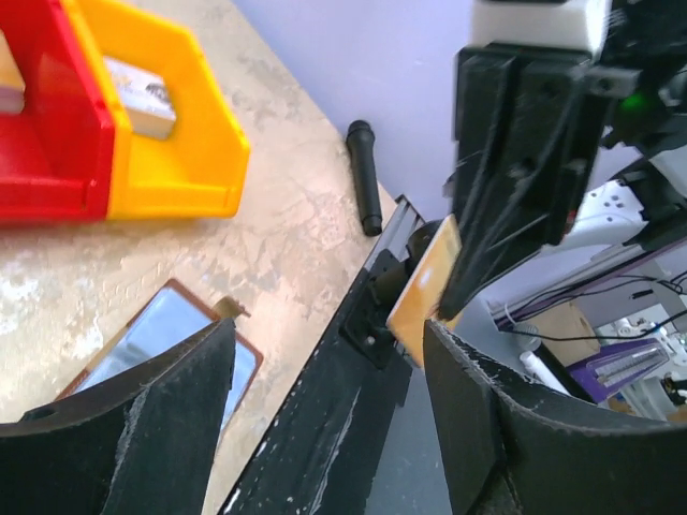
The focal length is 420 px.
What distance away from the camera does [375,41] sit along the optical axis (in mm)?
664

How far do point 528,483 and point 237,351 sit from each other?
0.302m

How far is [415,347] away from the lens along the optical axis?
0.190m

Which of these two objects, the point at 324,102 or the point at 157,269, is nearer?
the point at 157,269

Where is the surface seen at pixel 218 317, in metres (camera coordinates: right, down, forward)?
(-0.110, 0.047, 0.347)

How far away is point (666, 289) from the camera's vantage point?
0.709 m

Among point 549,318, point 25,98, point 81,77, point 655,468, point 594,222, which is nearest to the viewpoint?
point 655,468

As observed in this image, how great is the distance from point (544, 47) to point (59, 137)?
313 millimetres

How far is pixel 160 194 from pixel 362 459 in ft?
0.945

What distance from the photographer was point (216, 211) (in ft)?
1.206

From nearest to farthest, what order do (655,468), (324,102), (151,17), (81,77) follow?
(655,468)
(81,77)
(151,17)
(324,102)

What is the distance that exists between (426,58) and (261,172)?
34.5cm

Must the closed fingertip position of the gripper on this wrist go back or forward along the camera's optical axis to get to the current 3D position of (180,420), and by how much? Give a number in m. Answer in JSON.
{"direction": "back", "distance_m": 0.051}

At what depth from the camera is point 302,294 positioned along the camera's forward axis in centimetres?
44.6

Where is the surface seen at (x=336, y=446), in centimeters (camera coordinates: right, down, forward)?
(-1.2, 16.4, 36.8)

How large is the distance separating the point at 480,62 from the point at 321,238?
13.97 inches

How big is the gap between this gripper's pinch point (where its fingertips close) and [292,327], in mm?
272

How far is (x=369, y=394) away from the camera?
1.428 feet

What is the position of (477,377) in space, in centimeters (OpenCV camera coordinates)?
(2.8, 2.6, 9.2)

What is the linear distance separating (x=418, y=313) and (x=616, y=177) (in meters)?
0.431

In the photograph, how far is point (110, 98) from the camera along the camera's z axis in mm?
278

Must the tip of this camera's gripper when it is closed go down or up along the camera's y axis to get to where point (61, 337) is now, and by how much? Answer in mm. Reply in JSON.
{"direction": "down", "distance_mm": 24}

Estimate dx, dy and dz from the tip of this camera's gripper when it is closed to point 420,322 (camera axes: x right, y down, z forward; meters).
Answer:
(0.040, 0.003, 0.040)

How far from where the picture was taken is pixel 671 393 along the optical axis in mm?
1268

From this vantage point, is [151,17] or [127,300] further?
[151,17]

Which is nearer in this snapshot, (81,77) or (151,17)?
(81,77)

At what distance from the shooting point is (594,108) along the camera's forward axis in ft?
0.632
